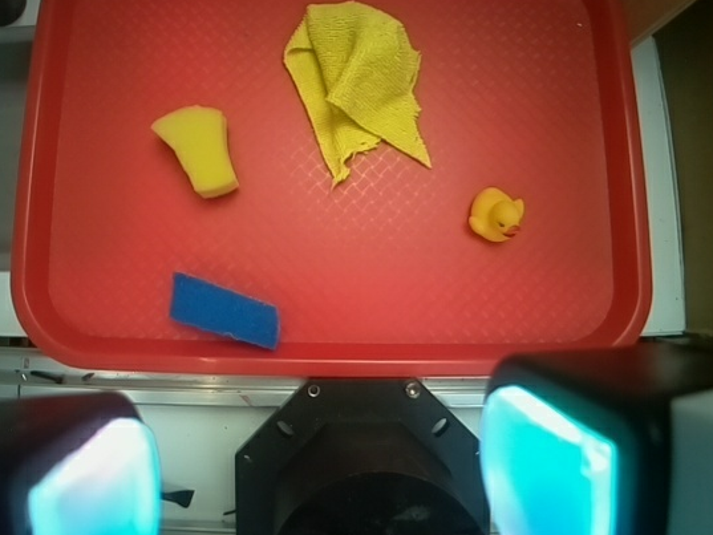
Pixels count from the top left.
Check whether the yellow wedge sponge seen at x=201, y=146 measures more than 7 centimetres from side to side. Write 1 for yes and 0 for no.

0

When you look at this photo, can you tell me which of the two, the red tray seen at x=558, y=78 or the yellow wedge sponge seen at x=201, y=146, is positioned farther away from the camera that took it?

red tray

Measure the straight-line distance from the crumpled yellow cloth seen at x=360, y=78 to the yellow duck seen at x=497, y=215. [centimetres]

11.5

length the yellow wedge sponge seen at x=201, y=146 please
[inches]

2.3

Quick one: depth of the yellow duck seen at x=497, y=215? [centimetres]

26.3

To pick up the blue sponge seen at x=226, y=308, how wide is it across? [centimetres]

2.8

